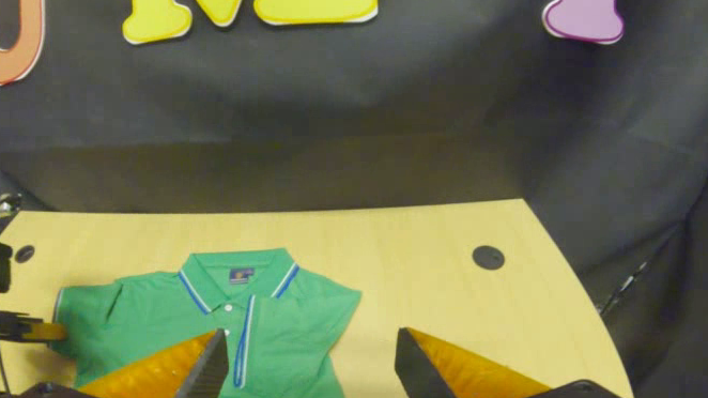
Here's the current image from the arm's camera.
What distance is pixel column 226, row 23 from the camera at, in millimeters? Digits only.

350

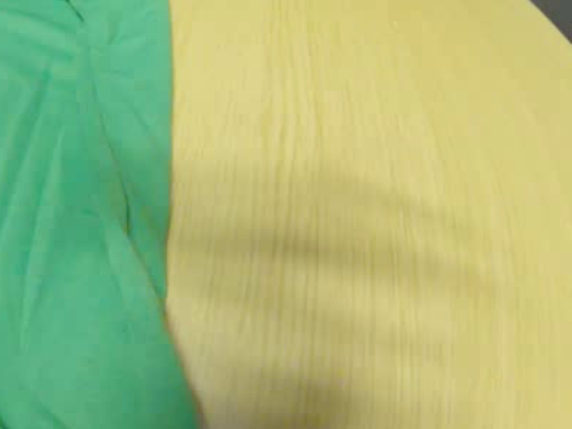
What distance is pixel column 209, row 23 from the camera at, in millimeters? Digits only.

255

